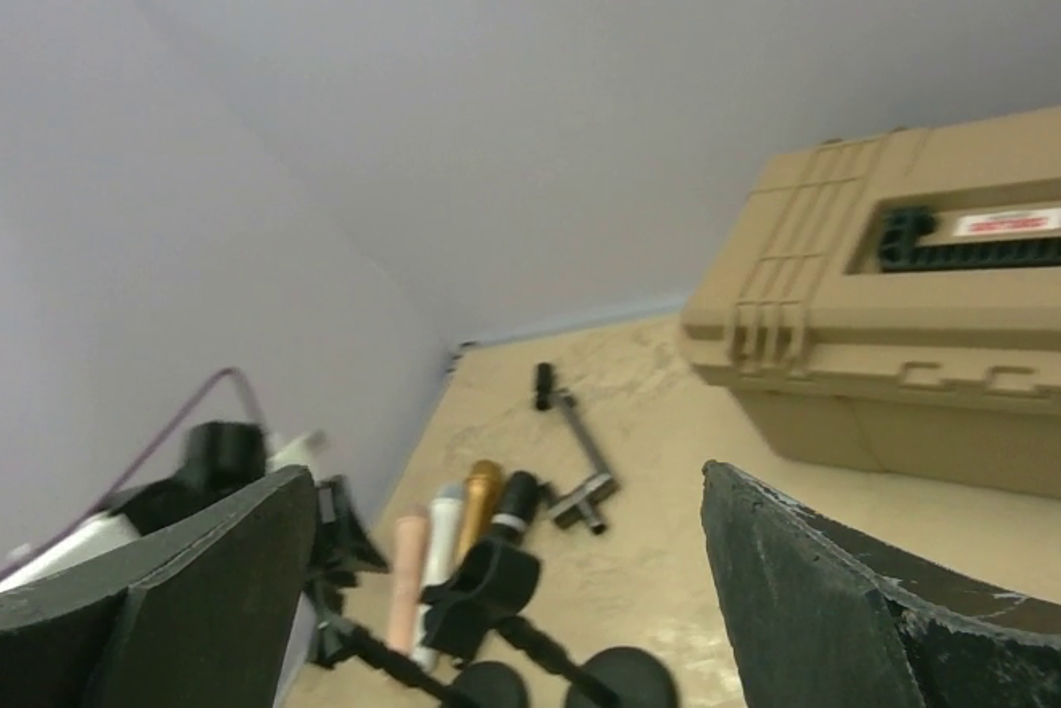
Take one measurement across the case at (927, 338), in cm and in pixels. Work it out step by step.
Physical span ~ 27.0 cm
Opposite edges: (927, 130), (927, 476)
Span in pixels = 476 - 130 = 346 px
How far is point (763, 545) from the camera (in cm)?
11.7
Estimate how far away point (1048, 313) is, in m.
0.382
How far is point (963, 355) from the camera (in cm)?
42.5
